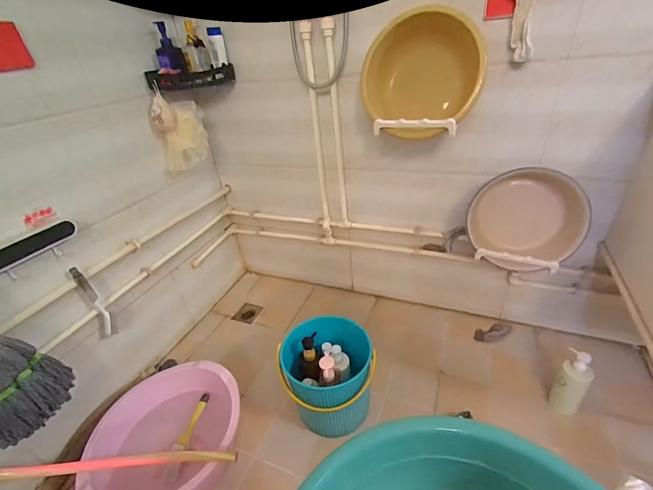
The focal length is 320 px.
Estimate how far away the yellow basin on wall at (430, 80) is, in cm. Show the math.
Edges: (423, 5), (423, 138)
Physical size ≈ 33.9 cm
Size in the image = 138 − 5 = 133 px
Depth = focal length × physical size ÷ size in the image = 320 × 33.9 ÷ 133 = 81.6 cm
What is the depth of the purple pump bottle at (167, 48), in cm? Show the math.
Edges: (161, 21), (174, 71)
Physical size ≈ 16.8 cm
Size in the image = √((174 − 161)² + (71 − 21)²) = 52 px
Depth = focal length × physical size ÷ size in the image = 320 × 16.8 ÷ 52 = 103.4 cm
